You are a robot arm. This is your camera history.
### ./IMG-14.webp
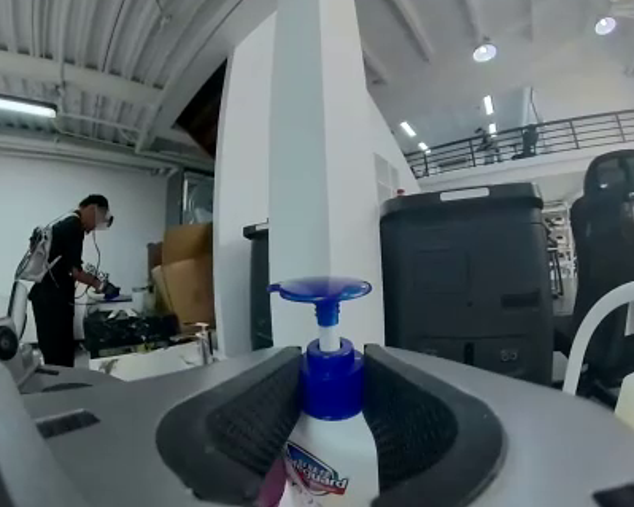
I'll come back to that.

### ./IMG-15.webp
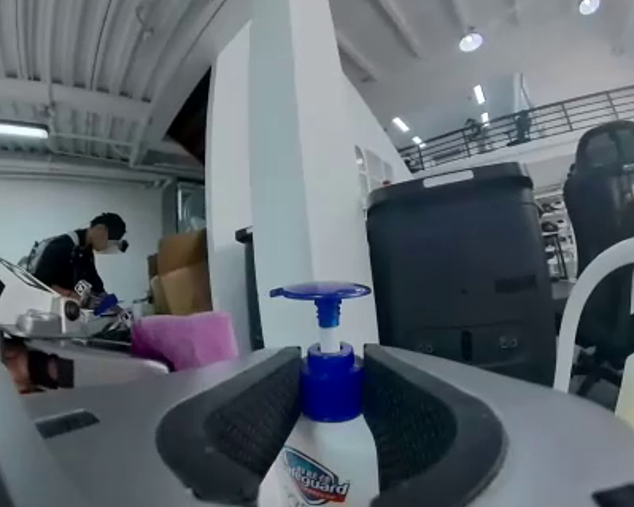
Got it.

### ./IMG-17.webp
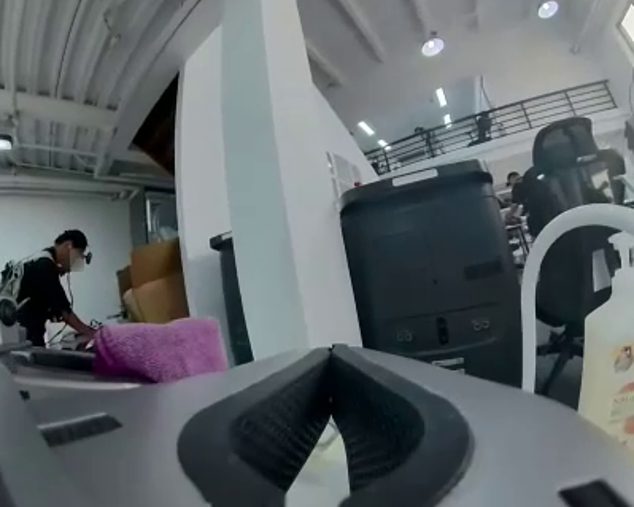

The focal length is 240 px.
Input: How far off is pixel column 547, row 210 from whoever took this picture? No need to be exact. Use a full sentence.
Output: The camera's distance to pixel column 547, row 210 comes out to 66 centimeters.
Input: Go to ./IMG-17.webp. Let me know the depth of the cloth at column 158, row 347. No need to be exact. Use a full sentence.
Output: The estimated depth of the cloth at column 158, row 347 from the camera is 11 centimeters.
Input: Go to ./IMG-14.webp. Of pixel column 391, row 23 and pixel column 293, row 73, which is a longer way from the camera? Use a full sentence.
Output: Comparing pixel column 391, row 23 with pixel column 293, row 73, the object at greater depth is pixel column 391, row 23.
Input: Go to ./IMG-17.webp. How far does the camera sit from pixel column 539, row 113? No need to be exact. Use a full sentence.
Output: The photo places pixel column 539, row 113 at a depth of 349 centimeters.
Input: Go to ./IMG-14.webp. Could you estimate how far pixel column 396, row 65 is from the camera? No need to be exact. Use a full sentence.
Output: In camera coordinates, pixel column 396, row 65 has a depth of 456 centimeters.
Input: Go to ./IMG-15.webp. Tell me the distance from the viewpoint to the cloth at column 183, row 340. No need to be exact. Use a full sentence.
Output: Looking through the camera, the cloth at column 183, row 340 is about 14 centimeters away.
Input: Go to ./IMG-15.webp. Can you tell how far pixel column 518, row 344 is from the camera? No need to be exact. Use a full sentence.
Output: The camera's distance to pixel column 518, row 344 comes out to 51 centimeters.
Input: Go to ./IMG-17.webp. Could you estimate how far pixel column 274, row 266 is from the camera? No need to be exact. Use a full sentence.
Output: Relative to the camera, pixel column 274, row 266 sits at a depth of 56 centimeters.
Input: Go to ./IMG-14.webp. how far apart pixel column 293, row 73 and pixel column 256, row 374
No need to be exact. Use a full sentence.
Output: The direct distance between pixel column 293, row 73 and pixel column 256, row 374 works out to 74 centimeters.
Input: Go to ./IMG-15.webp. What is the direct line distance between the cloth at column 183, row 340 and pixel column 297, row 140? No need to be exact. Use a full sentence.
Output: The Euclidean distance from the cloth at column 183, row 340 to pixel column 297, row 140 measures 48 centimeters.
